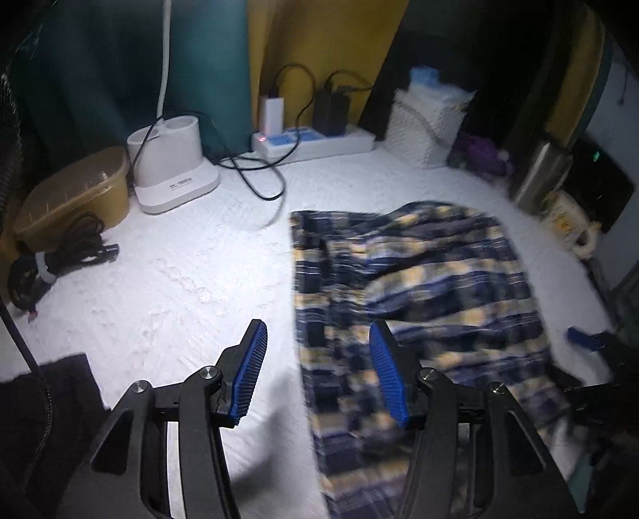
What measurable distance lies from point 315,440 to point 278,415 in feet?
0.088

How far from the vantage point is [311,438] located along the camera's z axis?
0.120 metres

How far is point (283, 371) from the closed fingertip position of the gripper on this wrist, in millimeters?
44

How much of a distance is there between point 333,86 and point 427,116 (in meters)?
0.148

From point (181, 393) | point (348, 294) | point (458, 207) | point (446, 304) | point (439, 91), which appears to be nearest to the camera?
point (181, 393)

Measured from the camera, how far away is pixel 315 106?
31.2cm

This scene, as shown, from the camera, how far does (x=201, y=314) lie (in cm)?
16.2

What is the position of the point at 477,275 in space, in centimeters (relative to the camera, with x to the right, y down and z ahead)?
(12.8, 0.9, 16.8)

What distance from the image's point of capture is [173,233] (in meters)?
0.207

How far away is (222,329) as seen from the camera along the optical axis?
0.519 ft

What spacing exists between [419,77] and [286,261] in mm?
331

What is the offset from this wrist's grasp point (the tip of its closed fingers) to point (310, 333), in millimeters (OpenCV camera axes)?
(-5, 11, 28)

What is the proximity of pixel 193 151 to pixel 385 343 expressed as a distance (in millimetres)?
288

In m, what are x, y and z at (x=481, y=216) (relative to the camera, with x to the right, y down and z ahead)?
(0.173, -0.051, 0.215)

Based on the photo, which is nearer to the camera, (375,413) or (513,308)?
(375,413)

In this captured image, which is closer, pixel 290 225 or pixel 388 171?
pixel 290 225

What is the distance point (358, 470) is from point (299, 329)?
0.101 metres

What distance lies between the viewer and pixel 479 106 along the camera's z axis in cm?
46.3

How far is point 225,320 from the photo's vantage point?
0.534ft

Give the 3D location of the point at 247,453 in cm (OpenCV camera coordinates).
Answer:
(-4.1, 11.0, 10.7)

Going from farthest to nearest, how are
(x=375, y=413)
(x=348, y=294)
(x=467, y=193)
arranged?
(x=467, y=193)
(x=348, y=294)
(x=375, y=413)

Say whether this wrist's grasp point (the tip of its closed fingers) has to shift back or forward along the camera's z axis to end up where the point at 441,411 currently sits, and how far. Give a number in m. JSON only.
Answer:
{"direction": "back", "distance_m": 0.073}

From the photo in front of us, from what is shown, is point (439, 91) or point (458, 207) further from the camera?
point (439, 91)

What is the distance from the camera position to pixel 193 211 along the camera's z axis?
0.755 feet

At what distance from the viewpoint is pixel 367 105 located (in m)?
0.359

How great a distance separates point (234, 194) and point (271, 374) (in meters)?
0.197

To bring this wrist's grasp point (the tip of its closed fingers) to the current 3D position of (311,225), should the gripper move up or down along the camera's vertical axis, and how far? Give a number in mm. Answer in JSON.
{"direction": "up", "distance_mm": 69}
